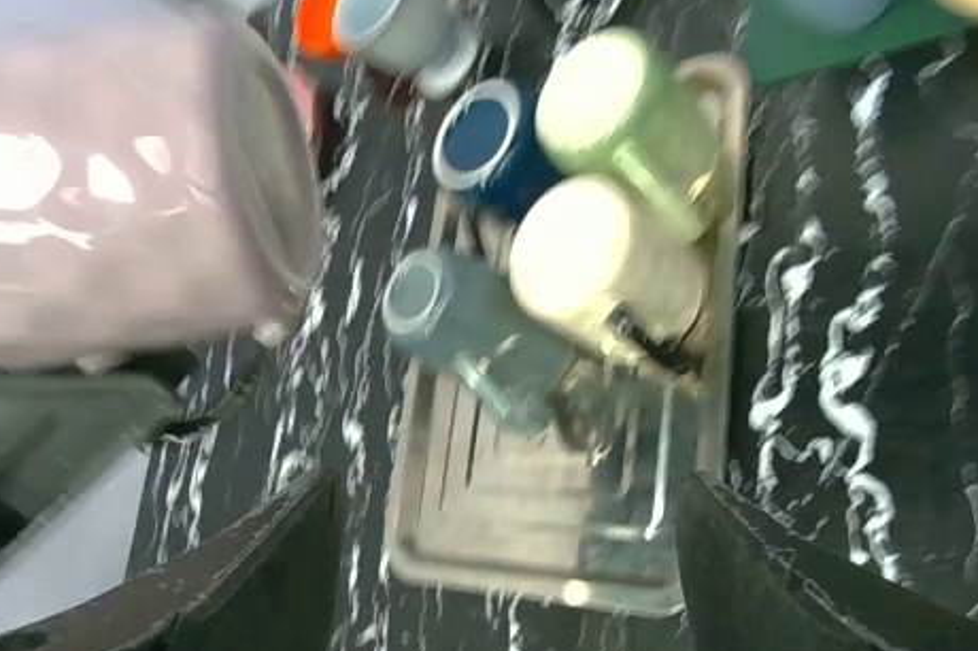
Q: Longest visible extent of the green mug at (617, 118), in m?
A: around 0.13 m
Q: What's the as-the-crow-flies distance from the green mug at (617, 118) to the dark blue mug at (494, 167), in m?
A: Best guess: 0.09 m.
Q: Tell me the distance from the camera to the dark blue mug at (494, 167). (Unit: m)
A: Approximately 0.52 m.
